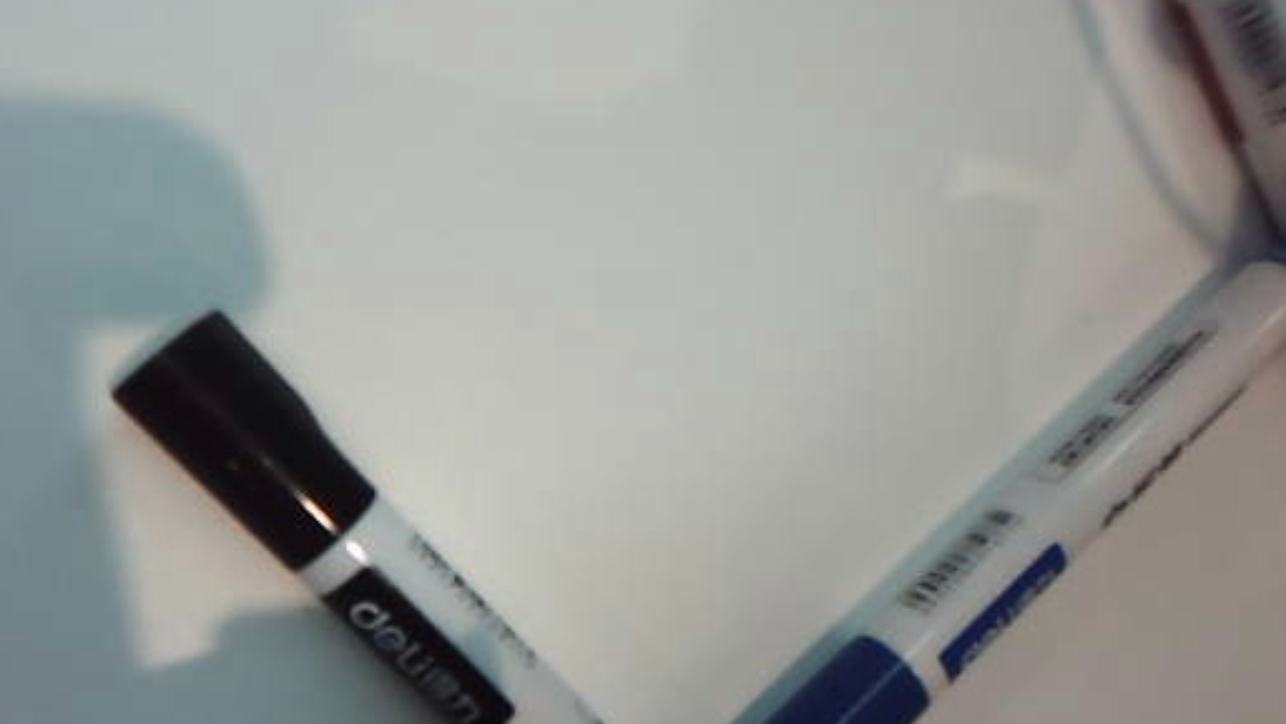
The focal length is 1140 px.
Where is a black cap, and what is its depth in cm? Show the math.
Pixel: (207, 395)
Opposite edges: (161, 348), (342, 529)
Span in pixels = √((342 - 161)² + (529 - 348)²) = 256 px
Physical span ≈ 3.0 cm
Distance = focal length × physical span / span in pixels = 1140 × 3.0 / 256 = 13.4 cm
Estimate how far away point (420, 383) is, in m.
0.16
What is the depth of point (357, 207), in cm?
15.4
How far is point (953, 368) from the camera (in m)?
0.19
